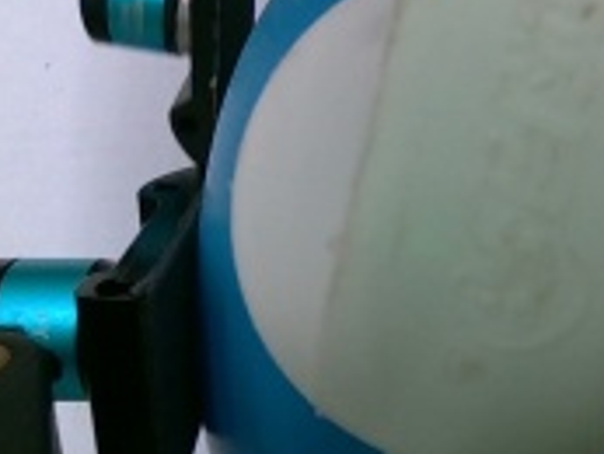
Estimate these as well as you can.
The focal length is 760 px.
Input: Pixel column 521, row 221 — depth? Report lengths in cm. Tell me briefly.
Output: 6.0 centimeters, roughly.
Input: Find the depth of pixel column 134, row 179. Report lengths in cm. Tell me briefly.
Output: Approximately 40.4 centimeters.
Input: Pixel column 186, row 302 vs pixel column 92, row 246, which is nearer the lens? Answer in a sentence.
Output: Pixel column 186, row 302 is nearer the lens.
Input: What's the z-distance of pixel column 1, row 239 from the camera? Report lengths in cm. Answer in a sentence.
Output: The depth is 41.3 centimeters.
